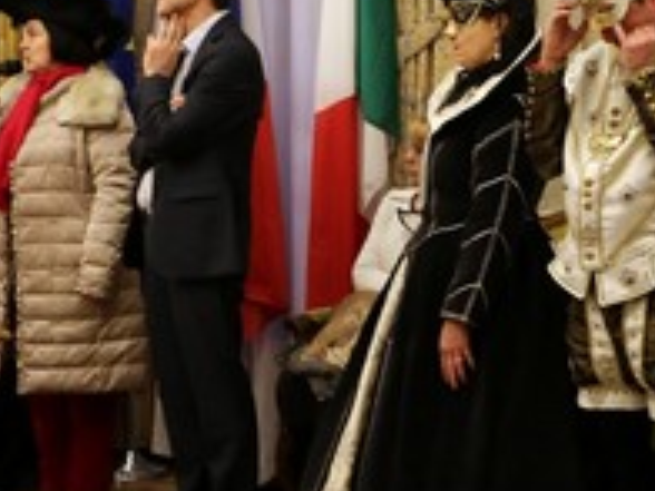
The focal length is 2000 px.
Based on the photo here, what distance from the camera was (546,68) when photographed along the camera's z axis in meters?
4.11

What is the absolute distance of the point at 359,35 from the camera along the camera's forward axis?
5655 mm

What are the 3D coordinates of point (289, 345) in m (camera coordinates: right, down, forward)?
(-0.11, 0.29, 5.71)

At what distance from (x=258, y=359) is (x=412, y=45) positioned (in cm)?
109

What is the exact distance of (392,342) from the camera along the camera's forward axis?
4229 millimetres

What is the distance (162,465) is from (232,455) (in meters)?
1.54

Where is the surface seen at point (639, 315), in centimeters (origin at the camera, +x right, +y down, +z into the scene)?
(61, 14, 386)

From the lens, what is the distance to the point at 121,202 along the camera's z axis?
503 cm

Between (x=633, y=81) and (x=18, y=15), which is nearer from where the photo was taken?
(x=633, y=81)

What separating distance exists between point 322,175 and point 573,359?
175cm

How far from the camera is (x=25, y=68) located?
219 inches

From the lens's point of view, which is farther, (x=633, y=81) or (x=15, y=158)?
(x=15, y=158)

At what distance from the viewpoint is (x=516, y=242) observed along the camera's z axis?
414cm

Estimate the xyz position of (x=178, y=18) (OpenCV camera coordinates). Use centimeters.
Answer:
(-36, -55, 487)

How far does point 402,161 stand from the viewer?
5.50 metres

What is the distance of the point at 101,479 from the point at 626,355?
1.87 meters

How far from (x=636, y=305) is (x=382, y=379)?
633mm

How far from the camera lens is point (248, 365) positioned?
5992 millimetres

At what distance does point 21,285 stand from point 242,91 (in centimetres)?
79

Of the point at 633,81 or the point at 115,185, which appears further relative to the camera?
the point at 115,185

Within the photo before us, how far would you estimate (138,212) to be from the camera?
16.6ft
